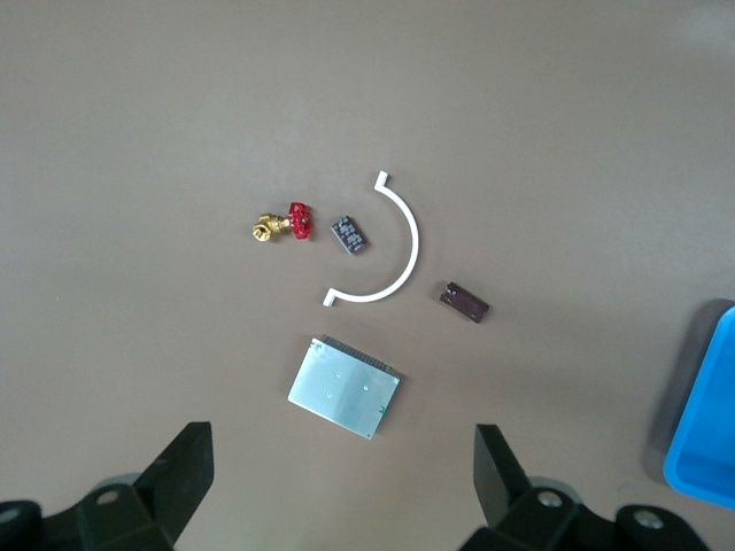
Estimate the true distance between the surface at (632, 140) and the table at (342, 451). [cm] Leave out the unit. 58.4
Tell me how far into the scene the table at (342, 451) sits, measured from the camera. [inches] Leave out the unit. 26.0
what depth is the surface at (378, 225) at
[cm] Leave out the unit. 61.9
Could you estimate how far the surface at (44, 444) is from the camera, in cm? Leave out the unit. 72.2
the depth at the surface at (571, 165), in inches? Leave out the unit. 22.8
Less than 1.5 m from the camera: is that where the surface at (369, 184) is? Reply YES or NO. YES.
